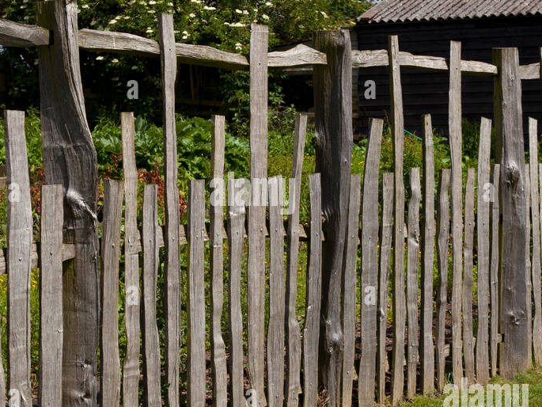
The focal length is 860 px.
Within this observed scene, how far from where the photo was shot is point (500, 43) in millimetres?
19977

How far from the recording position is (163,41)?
3914mm

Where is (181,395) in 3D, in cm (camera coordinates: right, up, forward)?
(-48, -102, 455)

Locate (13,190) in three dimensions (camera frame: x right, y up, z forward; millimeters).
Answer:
(-1001, 50, 3330)

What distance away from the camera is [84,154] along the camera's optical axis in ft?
12.0

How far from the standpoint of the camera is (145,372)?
12.5ft

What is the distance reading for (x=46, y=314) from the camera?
11.5 ft

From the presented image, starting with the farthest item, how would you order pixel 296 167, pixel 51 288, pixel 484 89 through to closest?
pixel 484 89
pixel 296 167
pixel 51 288

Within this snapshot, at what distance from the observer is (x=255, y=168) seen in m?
4.42

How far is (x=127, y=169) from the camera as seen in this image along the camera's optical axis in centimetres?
374

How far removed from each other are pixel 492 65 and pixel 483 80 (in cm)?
1380

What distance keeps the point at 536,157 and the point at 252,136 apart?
282 cm

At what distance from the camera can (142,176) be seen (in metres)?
9.61

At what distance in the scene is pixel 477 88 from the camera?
2003cm

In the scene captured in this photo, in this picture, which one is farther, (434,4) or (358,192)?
(434,4)

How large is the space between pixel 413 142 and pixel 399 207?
30.8 feet

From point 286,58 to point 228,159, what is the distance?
825 centimetres

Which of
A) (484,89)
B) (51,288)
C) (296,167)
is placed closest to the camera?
(51,288)

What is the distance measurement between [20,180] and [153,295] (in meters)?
0.82

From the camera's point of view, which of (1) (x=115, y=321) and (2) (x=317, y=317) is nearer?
(1) (x=115, y=321)

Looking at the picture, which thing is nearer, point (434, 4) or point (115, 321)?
point (115, 321)

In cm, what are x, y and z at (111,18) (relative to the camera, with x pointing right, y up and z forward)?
(-359, 416, 1952)

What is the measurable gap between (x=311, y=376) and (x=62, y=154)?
194 centimetres
